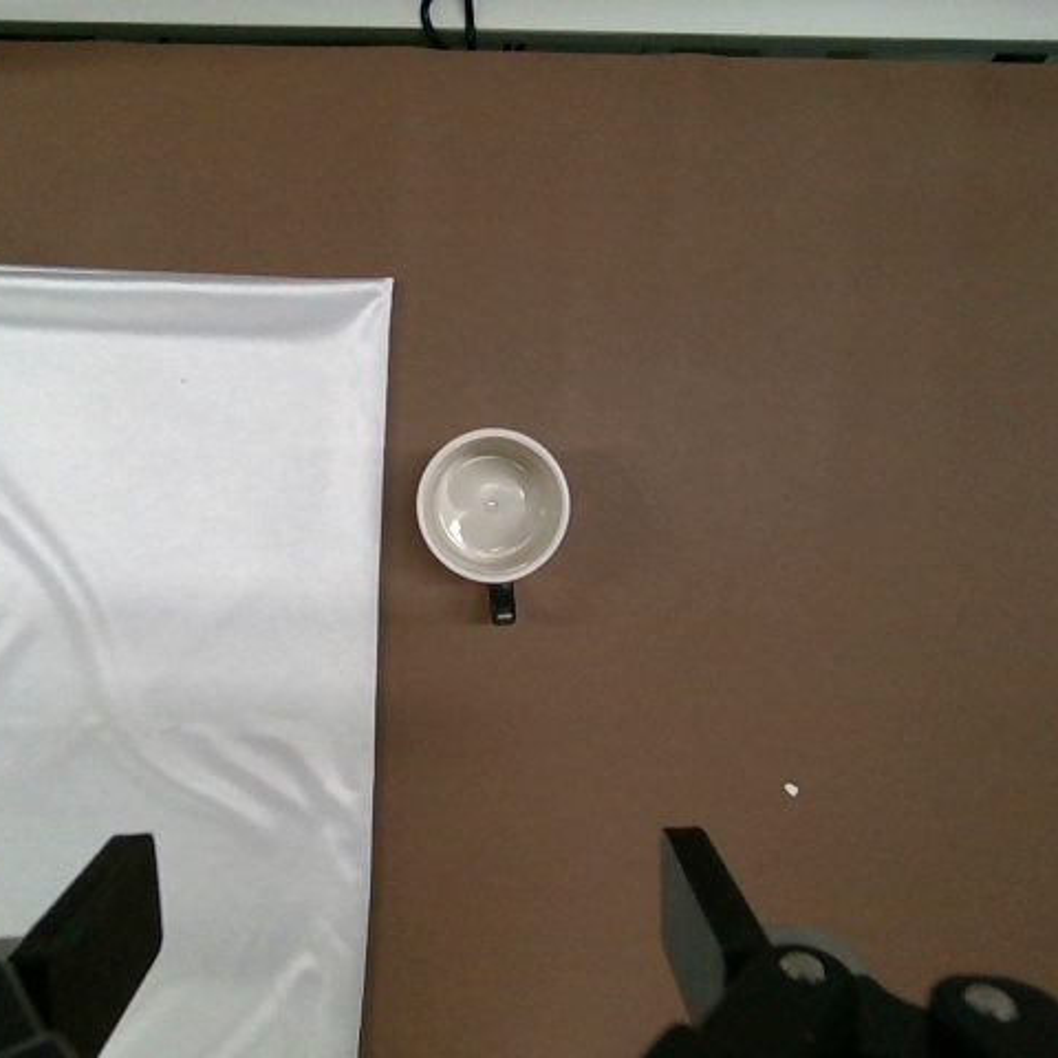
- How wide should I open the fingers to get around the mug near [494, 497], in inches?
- 4.0 in
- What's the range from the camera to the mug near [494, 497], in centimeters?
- 60.7 cm
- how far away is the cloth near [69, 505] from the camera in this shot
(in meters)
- 0.614 m
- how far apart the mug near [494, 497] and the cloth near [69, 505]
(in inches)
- 12.1 in
